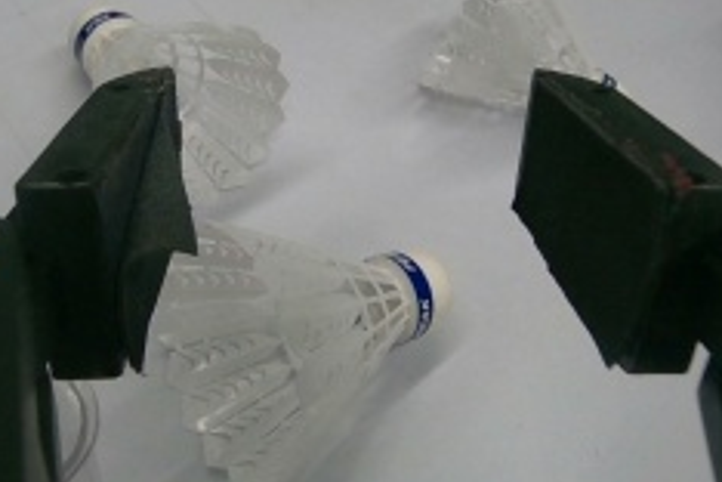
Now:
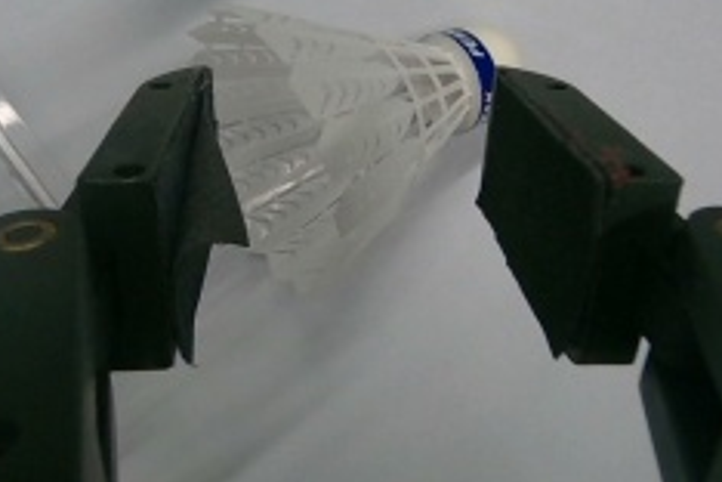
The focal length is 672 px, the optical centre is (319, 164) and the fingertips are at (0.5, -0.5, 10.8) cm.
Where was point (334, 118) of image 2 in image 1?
[290, 304]
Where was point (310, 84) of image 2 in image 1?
[270, 271]
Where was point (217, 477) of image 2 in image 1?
out of view
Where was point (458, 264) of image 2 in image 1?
[416, 476]
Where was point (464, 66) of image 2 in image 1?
[400, 279]
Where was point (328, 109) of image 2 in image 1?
[285, 293]
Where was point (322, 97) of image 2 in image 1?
[280, 282]
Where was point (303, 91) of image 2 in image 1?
[265, 276]
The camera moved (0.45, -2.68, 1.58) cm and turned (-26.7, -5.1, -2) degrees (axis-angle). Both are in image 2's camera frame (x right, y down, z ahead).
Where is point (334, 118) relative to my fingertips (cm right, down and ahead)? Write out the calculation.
In image 1: (290, 304)
Lens distortion: small
Without the rotation = (290, 304) rotated by (26.7, 5.1, 2) degrees = (352, -15)
Parallax in y = -15 - 118 = -133 px
Pixels from centre = -15 - 164 = -179 px
Depth = (focal length * move down - pixels from centre * move ahead) / parallax = (672 * (-2.68) - (-179) * 1.58) / (-133) = (-1800.96 - (-282.82)) / (-133) = -1518.14 / (-133) = 11.4 cm
Right of the camera = (x - centre x) * depth / focal length = (334 - 319) * 11.4 / 672 = 0.3 cm
Down from the camera = (y - centre y) * depth / focal length = (118 - 164) * 11.4 / 672 = -0.8 cm
From the fingertips = (right, down, depth) - fingertips = (0.3, -0.8, 11.4) - (0.5, -0.5, 10.8) = (-0.2, -0.3, 0.6) cm
Between the fingers? maybe
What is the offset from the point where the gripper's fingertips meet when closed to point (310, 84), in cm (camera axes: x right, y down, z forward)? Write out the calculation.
In image 1: (270, 271)
Lens distortion: small
Without the rotation = (270, 271) rotated by (26.7, 5.1, 2) degrees = (332, -51)
Parallax in y = -51 - 84 = -135 px
Pixels from centre = -51 - 164 = -215 px
Depth = (focal length * move down - pixels from centre * move ahead) / parallax = (672 * (-2.68) - (-215) * 1.58) / (-135) = (-1800.96 - (-339.7)) / (-135) = -1461.26 / (-135) = 10.8 cm
Right of the camera = (x - centre x) * depth / focal length = (310 - 319) * 10.8 / 672 = -0.1 cm
Down from the camera = (y - centre y) * depth / focal length = (84 - 164) * 10.8 / 672 = -1.3 cm
From the fingertips = (right, down, depth) - fingertips = (-0.1, -1.3, 10.8) - (0.5, -0.5, 10.8) = (-0.6, -0.8, 0.0) cm
Between the fingers? yes
